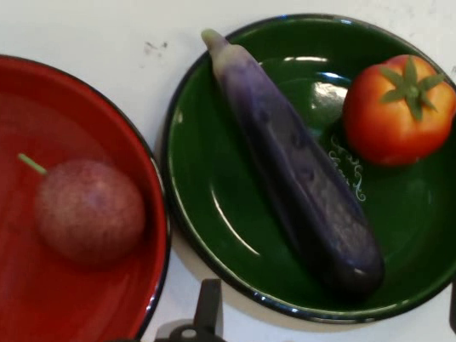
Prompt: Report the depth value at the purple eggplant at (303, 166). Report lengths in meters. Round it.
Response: About 0.33 meters from the camera.

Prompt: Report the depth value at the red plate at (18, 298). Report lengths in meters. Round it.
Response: About 0.32 meters from the camera.

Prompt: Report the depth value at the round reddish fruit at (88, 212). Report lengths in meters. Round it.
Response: About 0.29 meters from the camera.

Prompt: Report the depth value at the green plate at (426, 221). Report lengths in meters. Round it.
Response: About 0.37 meters from the camera.

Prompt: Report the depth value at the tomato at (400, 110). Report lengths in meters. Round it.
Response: About 0.33 meters from the camera.

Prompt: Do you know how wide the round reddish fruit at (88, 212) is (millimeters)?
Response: Roughly 62 millimeters.

